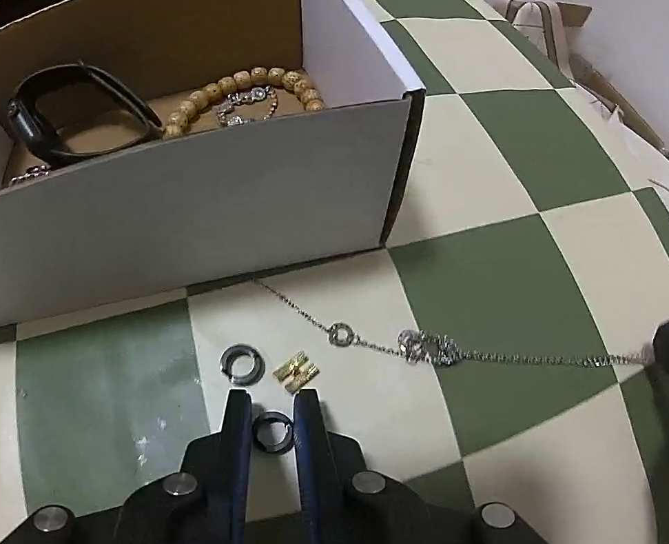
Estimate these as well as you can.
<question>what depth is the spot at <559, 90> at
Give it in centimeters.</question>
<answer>It's 21.8 cm away.</answer>
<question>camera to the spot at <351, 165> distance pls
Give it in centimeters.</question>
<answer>It's about 11.2 cm away.</answer>
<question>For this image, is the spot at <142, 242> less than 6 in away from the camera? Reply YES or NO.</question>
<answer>YES</answer>
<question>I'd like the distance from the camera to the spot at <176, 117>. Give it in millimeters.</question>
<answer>Close to 173 mm.</answer>
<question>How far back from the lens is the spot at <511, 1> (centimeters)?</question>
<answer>It's about 53.3 cm away.</answer>
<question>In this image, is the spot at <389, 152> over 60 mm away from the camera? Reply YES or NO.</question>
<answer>YES</answer>
